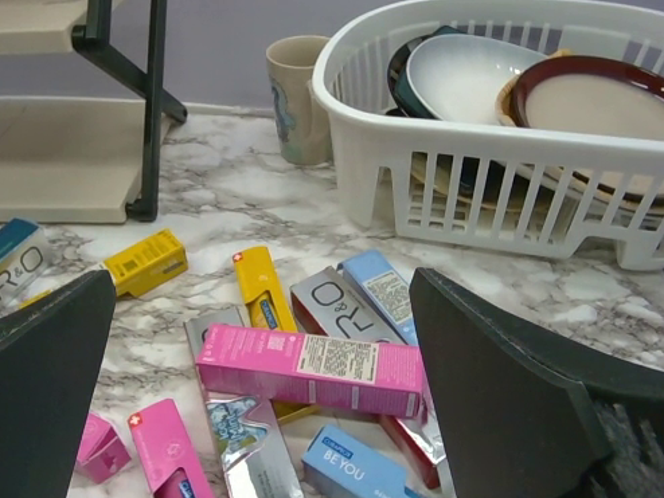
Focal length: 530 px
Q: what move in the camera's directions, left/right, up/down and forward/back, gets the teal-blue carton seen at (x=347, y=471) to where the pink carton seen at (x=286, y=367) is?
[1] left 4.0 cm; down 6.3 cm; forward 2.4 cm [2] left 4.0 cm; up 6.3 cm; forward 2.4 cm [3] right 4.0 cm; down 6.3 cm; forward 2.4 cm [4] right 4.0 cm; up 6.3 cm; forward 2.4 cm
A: [2]
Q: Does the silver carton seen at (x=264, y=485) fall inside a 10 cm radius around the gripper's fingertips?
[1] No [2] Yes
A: [1]
